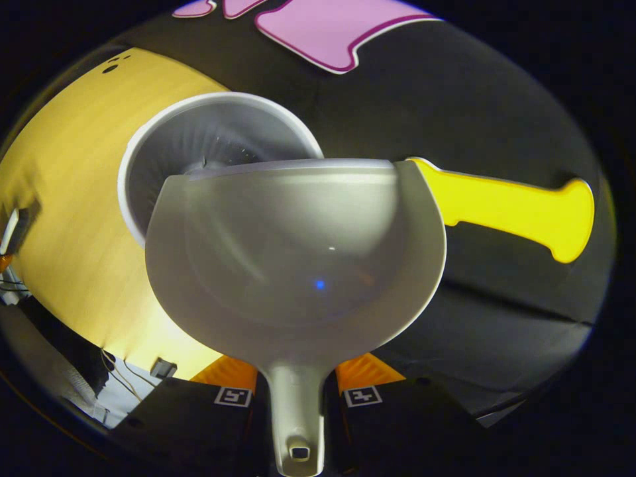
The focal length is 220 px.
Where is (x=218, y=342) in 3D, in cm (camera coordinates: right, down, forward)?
(-5.6, 6.8, 9.9)

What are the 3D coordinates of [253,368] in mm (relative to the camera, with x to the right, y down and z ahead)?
(-33, 79, 90)

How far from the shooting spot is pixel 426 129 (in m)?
0.182

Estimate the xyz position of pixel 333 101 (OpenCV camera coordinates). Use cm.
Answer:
(2.5, -19.7, 21.7)

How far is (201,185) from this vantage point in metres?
0.150

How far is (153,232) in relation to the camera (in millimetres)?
119

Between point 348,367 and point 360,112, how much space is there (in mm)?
281

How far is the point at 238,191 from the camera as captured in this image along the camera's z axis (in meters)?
0.156

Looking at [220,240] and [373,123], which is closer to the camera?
[220,240]

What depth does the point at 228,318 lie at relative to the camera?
0.125 m

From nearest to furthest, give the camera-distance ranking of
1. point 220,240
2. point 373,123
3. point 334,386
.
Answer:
point 334,386 < point 220,240 < point 373,123

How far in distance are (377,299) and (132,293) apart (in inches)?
17.81

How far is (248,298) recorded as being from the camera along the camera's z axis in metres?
0.144

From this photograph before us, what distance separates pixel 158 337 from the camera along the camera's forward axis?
324 millimetres

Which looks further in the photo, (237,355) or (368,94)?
(368,94)

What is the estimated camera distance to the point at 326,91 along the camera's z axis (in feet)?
0.679

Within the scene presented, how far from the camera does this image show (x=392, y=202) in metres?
0.163

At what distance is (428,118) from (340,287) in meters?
0.214

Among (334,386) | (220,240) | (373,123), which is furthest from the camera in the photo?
(373,123)

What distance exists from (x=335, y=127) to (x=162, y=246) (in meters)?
0.266

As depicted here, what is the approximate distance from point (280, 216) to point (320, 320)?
94 mm

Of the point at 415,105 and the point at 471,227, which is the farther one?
the point at 471,227

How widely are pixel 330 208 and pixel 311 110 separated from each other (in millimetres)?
199
